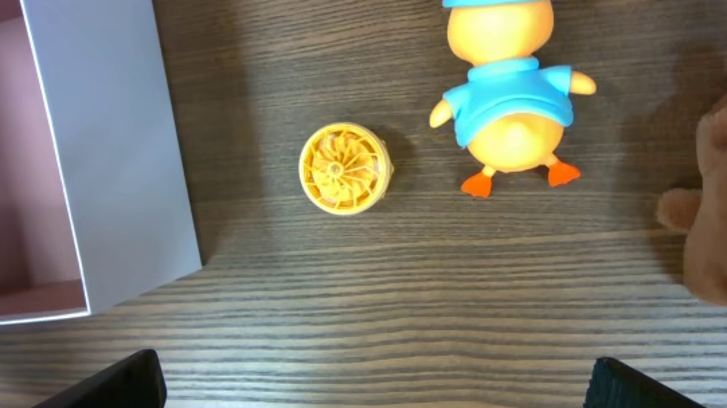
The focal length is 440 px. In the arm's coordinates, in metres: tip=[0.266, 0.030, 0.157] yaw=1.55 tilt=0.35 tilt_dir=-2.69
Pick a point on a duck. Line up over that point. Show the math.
Duck: pixel (511, 113)
Where the gripper would land: (430, 238)
Offset right in the picture ≈ 0.039 m
Offset up in the picture ≈ 0.068 m
Picture right, in the arm's axes = (cos(yaw), sin(yaw)) = (cos(1.55), sin(1.55)) = (0.021, 1.000)
Picture up, in the arm's axes = (-sin(yaw), cos(yaw)) = (-1.000, 0.021)
Move = offset right × picture right + offset up × picture up = 0.039 × (0.021, 1.000) + 0.068 × (-1.000, 0.021) = (-0.067, 0.040) m
Target = tip + move = (0.266, 0.030) + (-0.067, 0.040) = (0.199, 0.070) m
Distance to move = √((-0.067)² + 0.040²) = 0.078 m
Already lined up (within 0.02 m)? 0.078 ≥ 0.02, so no
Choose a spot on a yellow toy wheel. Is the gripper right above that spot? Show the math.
Yellow toy wheel: pixel (347, 167)
Where the gripper would land: (430, 238)
Offset right in the picture ≈ -0.045 m
Offset up in the picture ≈ 0.043 m
Picture right, in the arm's axes = (cos(yaw), sin(yaw)) = (cos(1.55), sin(1.55)) = (0.021, 1.000)
Picture up, in the arm's axes = (-sin(yaw), cos(yaw)) = (-1.000, 0.021)
Move = offset right × picture right + offset up × picture up = -0.045 × (0.021, 1.000) + 0.043 × (-1.000, 0.021) = (-0.044, -0.044) m
Target = tip + move = (0.266, 0.030) + (-0.044, -0.044) = (0.222, -0.014) m
Distance to move = √((-0.044)² + (-0.044)²) = 0.062 m
Lined up (within 0.02 m)? 0.062 ≥ 0.02, so no
